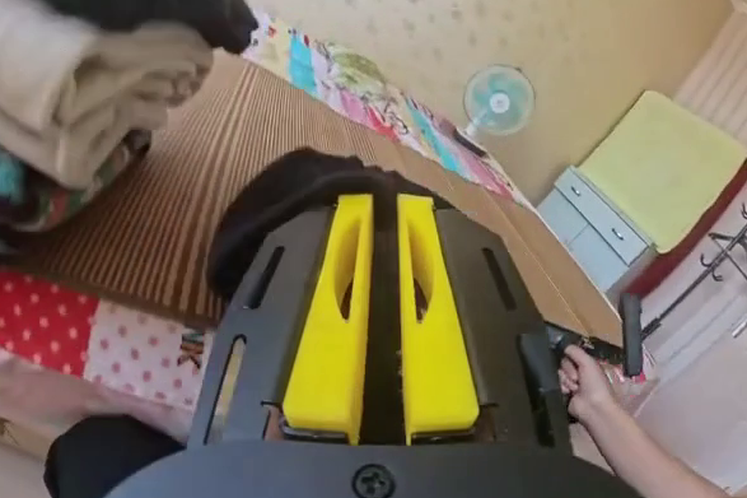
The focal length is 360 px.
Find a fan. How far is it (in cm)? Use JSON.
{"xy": [498, 99], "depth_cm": 182.9}
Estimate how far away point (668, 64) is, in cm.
231.2
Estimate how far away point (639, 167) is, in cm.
228.2
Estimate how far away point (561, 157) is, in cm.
258.2
